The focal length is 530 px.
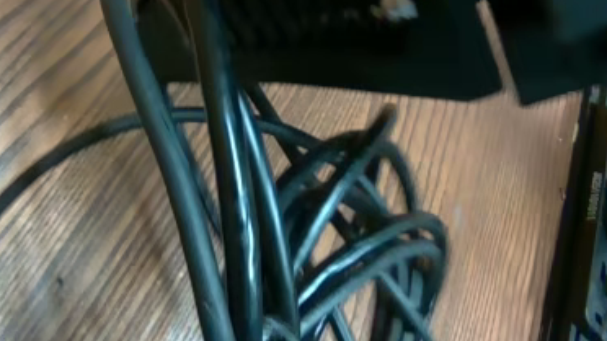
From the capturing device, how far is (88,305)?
0.569 ft

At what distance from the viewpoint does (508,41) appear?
0.095 meters

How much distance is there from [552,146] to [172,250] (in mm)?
342

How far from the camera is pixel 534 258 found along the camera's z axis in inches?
15.16

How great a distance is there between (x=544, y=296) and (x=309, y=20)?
0.340 metres

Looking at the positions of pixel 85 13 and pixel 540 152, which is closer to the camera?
pixel 85 13

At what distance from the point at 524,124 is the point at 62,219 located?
34.4cm

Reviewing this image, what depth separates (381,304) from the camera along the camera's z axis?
0.269 meters

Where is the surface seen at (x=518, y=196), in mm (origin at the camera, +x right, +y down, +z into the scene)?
(147, 19, 385)

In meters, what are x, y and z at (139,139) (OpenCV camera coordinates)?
(-0.063, -0.012, 0.199)

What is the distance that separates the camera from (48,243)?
0.168 m

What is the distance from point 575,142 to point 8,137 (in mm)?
436

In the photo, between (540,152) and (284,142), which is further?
(540,152)

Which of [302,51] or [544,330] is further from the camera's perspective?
[544,330]

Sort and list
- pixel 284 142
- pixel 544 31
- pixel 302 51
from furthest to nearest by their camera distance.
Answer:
1. pixel 284 142
2. pixel 302 51
3. pixel 544 31

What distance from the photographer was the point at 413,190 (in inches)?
11.74

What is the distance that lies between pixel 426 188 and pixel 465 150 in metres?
0.053

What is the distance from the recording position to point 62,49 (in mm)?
185

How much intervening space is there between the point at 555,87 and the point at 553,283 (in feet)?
1.105

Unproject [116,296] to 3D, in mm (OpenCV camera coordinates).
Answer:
(-67, 45, 181)

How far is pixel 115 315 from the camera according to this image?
0.179 meters

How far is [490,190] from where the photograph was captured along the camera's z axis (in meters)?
0.362

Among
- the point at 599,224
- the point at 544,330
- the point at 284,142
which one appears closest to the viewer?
the point at 284,142
